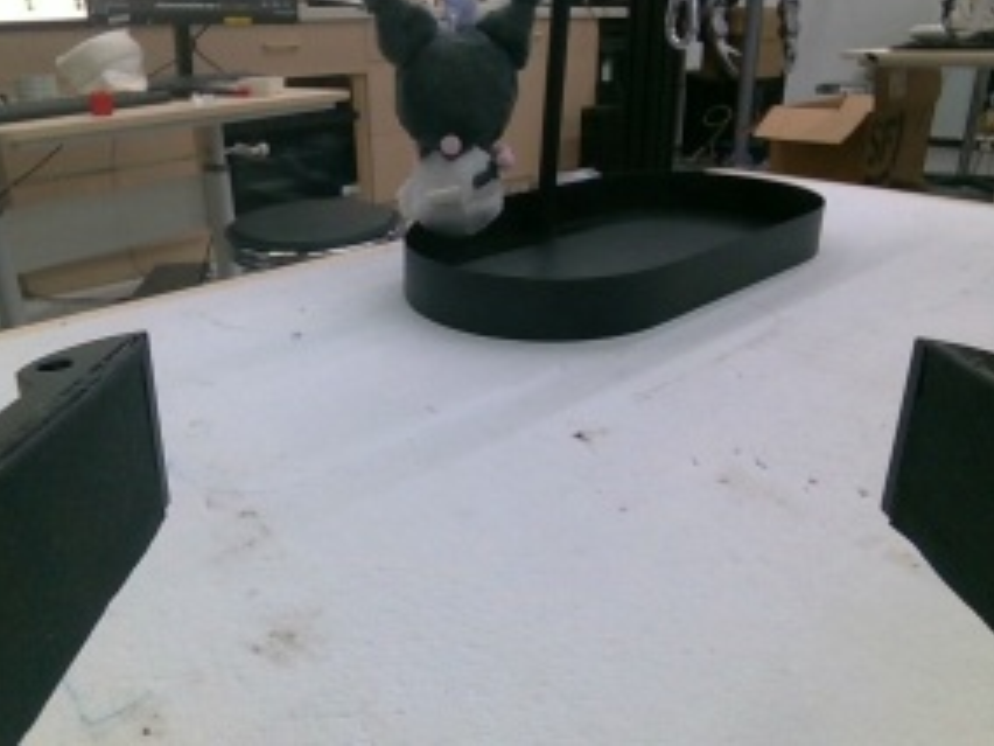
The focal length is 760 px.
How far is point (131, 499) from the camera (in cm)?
9.1
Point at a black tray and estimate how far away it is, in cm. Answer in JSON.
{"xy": [593, 239], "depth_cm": 48.9}
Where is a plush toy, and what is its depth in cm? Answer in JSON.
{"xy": [460, 61], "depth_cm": 37.0}
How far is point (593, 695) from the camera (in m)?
0.160
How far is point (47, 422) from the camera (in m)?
0.073
